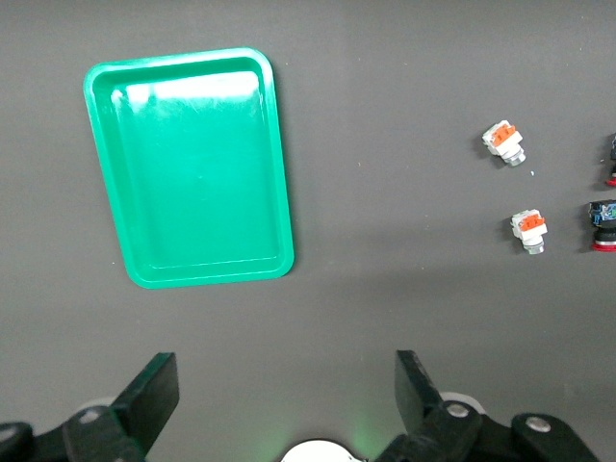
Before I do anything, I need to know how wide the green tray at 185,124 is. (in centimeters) ~26.2 cm
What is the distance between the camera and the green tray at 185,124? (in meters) ~0.549 m
